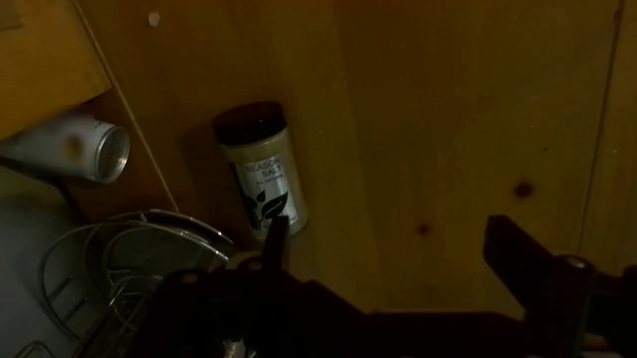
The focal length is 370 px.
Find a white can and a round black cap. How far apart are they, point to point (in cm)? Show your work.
White can: at (78, 147), depth ≈ 22.9 cm
Round black cap: at (251, 122), depth ≈ 21.9 cm
Difference across the image ≈ 11.1 cm
Depth difference = 22.9 - 21.9 = 1.0 cm
Total distance = √(difference across the image² + depth difference²) = √(11.1² + 1.0²) = 11.1 cm
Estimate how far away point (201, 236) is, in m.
0.285
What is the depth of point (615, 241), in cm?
27.3
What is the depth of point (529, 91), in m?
0.228
